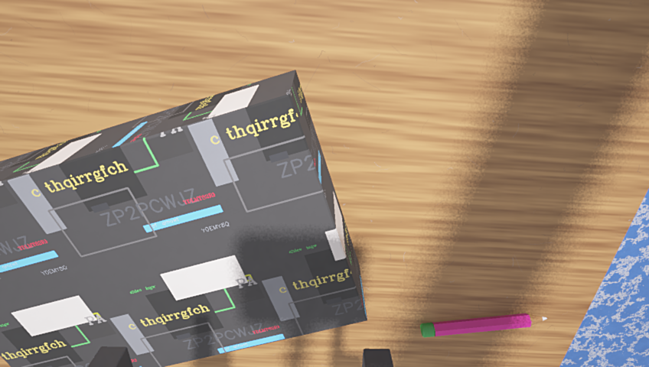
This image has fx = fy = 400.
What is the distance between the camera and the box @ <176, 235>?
202 mm
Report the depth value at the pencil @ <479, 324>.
295 mm
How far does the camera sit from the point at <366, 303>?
294 mm
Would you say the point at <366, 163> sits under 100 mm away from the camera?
no
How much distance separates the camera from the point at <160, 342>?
237 mm
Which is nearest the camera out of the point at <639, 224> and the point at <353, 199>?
the point at <353, 199>
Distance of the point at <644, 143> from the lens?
240 mm
